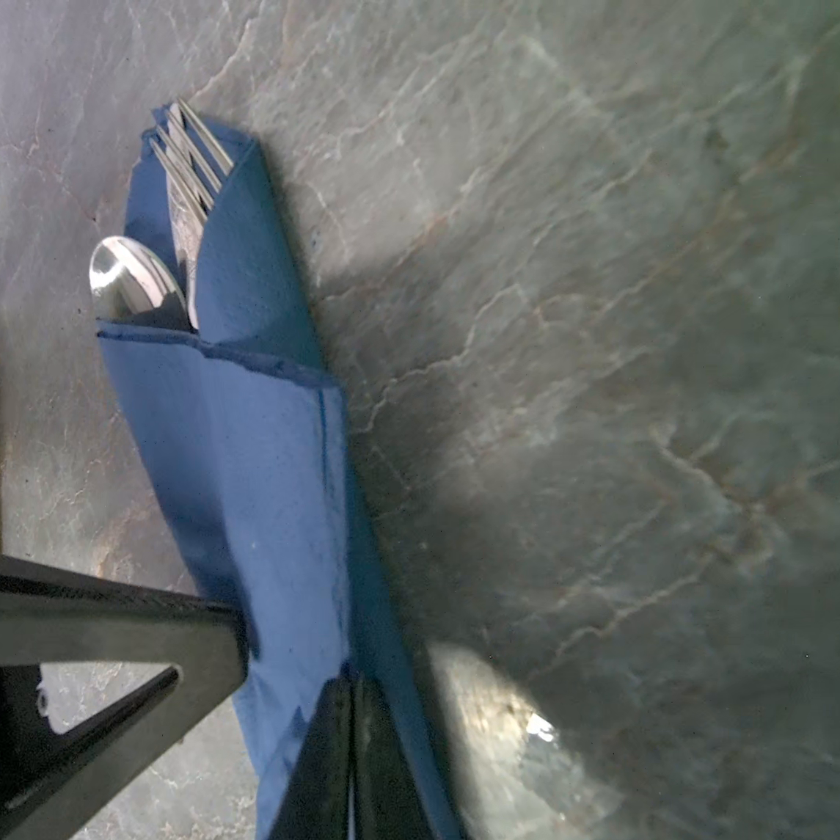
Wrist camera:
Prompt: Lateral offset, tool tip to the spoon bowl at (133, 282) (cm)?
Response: Left 6.5 centimeters.

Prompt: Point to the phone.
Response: No phone visible.

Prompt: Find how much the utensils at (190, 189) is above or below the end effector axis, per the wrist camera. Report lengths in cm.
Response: Up 8.0 centimeters.

